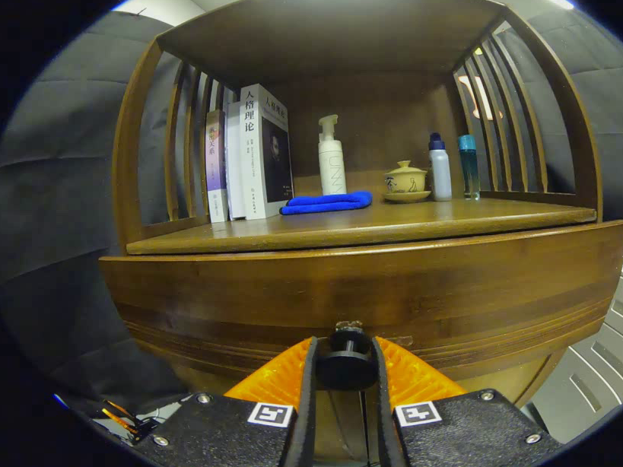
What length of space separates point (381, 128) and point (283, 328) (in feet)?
1.607

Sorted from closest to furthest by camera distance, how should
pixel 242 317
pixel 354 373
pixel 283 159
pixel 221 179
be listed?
pixel 354 373
pixel 242 317
pixel 221 179
pixel 283 159

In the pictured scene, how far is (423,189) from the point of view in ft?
1.263

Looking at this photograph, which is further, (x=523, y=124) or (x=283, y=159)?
(x=283, y=159)

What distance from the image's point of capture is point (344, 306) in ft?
0.484

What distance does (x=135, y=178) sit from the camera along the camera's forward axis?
24.6 centimetres

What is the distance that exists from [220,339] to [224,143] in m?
0.348

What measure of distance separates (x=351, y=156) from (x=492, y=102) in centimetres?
31.9

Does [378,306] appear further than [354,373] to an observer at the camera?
Yes

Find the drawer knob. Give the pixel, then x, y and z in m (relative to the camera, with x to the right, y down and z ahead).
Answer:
[347,366], at (0.016, 0.079, 0.111)

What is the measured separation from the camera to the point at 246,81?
1.514 feet

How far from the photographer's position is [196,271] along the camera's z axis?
17.3 centimetres

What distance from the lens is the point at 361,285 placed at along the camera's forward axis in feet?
0.478

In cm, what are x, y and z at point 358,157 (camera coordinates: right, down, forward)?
(9.6, -18.7, 49.9)

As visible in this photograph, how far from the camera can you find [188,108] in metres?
0.338

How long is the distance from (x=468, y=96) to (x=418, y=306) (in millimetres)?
540

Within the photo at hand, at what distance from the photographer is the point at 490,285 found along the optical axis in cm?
12.7

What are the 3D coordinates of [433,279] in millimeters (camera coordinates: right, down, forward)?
(74, 32, 136)
